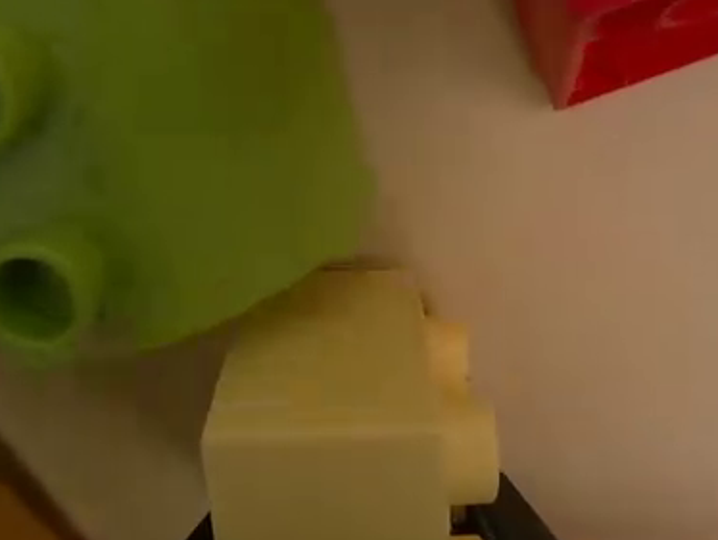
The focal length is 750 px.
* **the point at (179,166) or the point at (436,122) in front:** point at (179,166)
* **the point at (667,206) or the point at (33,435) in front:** point at (667,206)
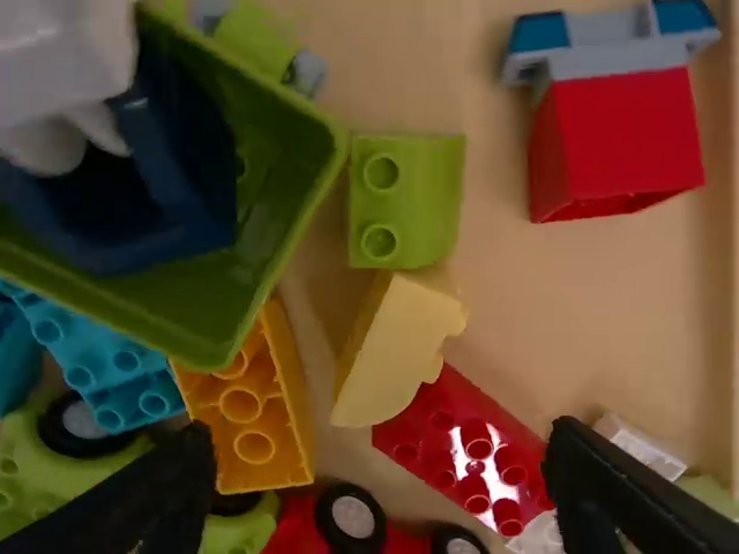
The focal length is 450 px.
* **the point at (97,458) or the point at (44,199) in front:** point at (44,199)
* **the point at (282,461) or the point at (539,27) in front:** point at (539,27)
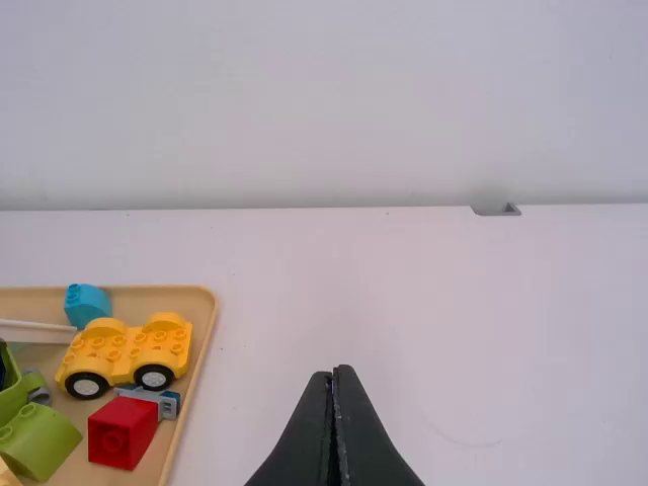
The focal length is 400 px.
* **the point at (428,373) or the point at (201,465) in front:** point at (201,465)
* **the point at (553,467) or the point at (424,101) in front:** point at (553,467)
